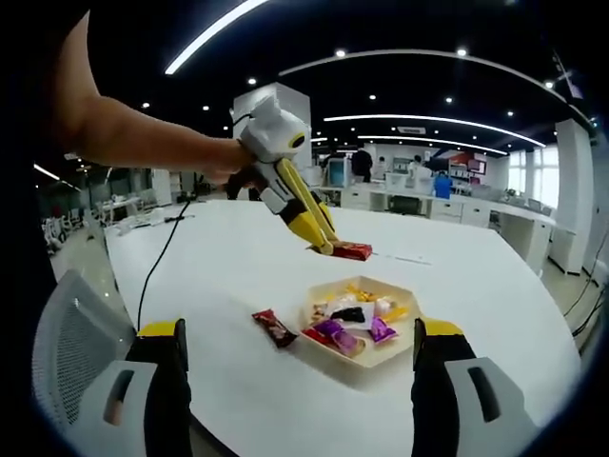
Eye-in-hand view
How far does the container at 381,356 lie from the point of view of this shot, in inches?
8.8 inches

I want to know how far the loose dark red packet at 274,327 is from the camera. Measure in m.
0.285 meters

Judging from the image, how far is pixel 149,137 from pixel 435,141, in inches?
280.1 inches

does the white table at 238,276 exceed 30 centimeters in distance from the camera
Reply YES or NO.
YES

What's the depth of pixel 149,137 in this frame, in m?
0.182 meters

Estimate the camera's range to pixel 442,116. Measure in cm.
349.7 centimeters

